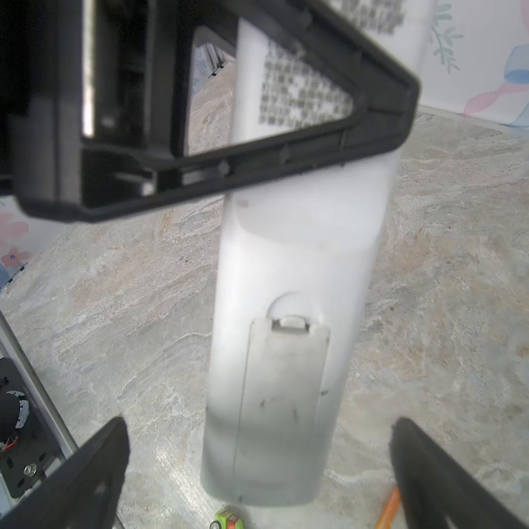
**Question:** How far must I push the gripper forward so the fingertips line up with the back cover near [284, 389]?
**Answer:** About 0.7 cm

